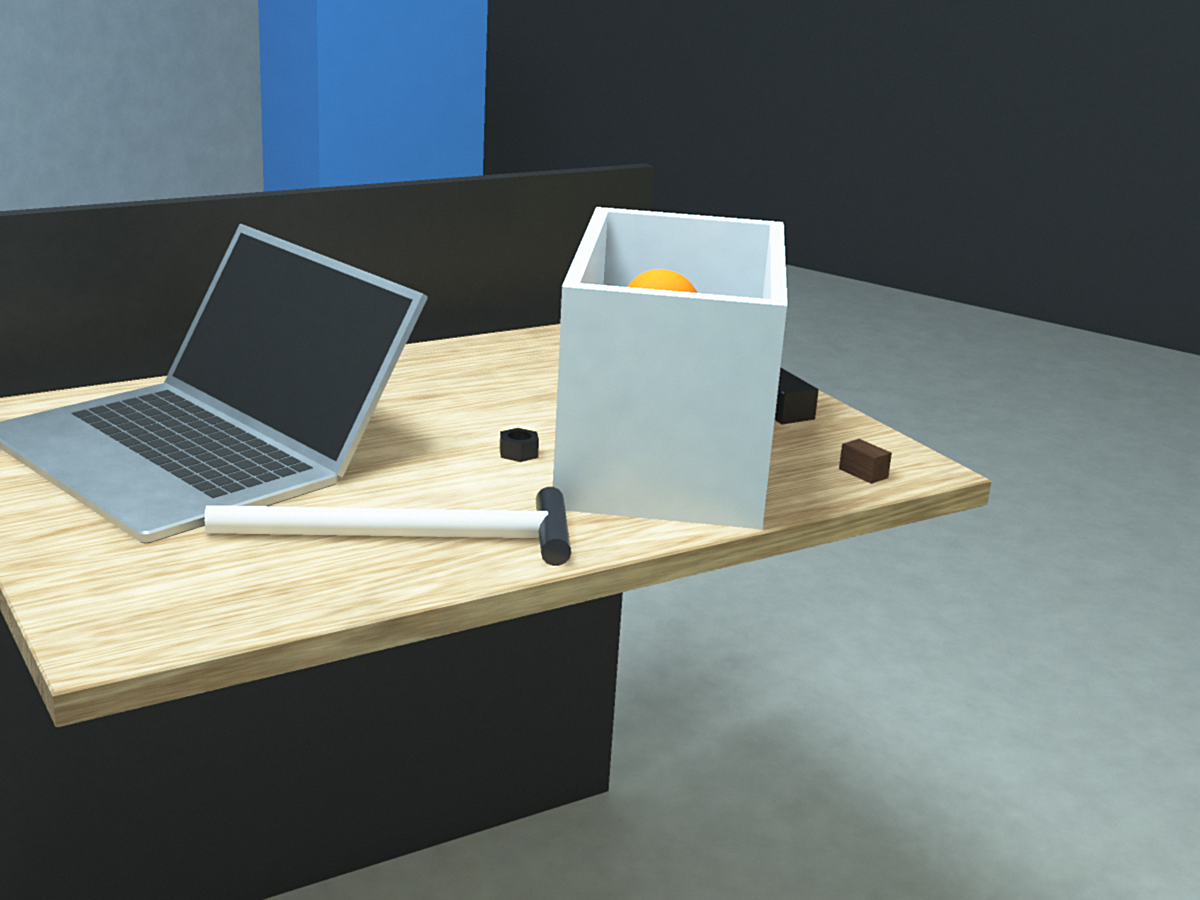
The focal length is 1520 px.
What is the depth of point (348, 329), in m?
1.51
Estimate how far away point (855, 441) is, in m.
1.56
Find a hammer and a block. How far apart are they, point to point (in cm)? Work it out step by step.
Hammer: pixel (406, 523), depth ≈ 135.1 cm
Block: pixel (865, 461), depth ≈ 153.6 cm
Offset across the image ≈ 44.5 cm
Depth offset = 153.6 − 135.1 = 18.5 cm
Distance = √(offset across the image² + depth offset²) = √(44.5² + 18.5²) = 48.2 cm
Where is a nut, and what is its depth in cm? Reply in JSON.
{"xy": [519, 444], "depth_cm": 152.8}
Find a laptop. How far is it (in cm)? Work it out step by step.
Location: (234, 396)
Opposite edges: (96, 511), (380, 277)
Apparent size = √((380 − 96)² + (511 − 277)²) = 368 px
Physical size ≈ 35.6 cm
Depth = focal length × physical size ÷ apparent size = 1520 × 35.6 ÷ 368 = 147.0 cm
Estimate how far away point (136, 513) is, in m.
1.35
